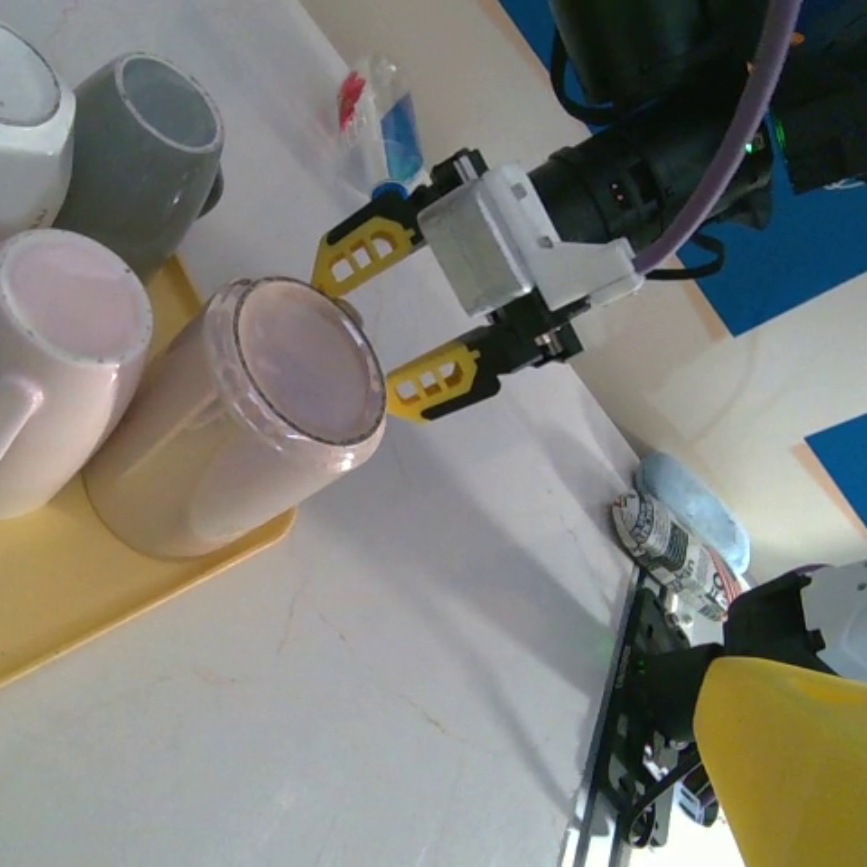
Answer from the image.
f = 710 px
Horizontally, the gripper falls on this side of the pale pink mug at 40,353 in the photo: right
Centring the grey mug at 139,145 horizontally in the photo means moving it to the right.
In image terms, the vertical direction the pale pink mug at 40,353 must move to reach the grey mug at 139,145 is up.
